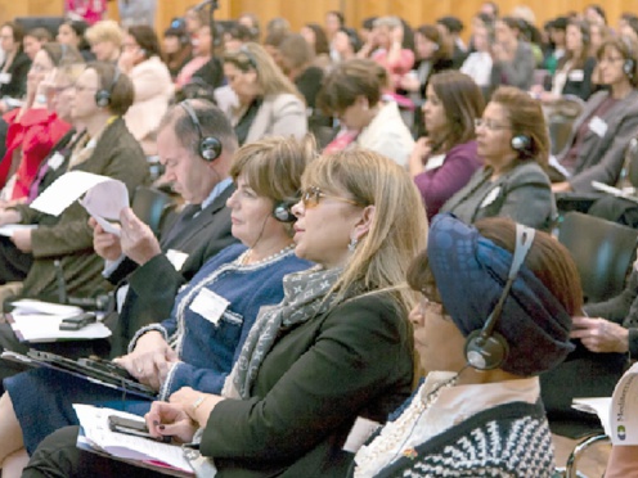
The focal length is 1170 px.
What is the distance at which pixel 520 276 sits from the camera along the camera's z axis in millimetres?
1648

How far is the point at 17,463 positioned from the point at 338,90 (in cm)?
307

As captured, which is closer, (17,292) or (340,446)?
(340,446)

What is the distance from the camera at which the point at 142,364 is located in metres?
2.77

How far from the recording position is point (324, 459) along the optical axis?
2.18m

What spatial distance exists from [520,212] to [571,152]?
229cm

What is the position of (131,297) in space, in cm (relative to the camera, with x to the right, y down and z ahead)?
(-54, 17, 337)

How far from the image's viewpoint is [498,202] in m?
4.05

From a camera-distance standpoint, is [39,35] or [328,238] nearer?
[328,238]

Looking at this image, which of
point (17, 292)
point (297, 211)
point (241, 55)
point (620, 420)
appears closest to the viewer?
point (620, 420)

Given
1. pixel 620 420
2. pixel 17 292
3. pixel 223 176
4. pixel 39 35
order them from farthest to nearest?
pixel 39 35 → pixel 17 292 → pixel 223 176 → pixel 620 420

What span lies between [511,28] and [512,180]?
335 inches

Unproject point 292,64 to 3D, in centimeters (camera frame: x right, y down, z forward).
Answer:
(-20, -132, 887)

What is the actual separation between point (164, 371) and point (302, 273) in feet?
1.80

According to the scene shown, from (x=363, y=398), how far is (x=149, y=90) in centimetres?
566

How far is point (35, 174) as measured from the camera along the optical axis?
5135 millimetres

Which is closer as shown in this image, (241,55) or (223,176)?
(223,176)

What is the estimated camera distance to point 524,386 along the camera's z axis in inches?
67.6

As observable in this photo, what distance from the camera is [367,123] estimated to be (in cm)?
560

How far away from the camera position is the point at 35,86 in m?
6.24

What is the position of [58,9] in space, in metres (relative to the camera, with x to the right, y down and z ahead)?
(-3.08, -2.72, 13.95)

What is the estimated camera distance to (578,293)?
1.70 metres

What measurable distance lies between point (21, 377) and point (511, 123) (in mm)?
2034
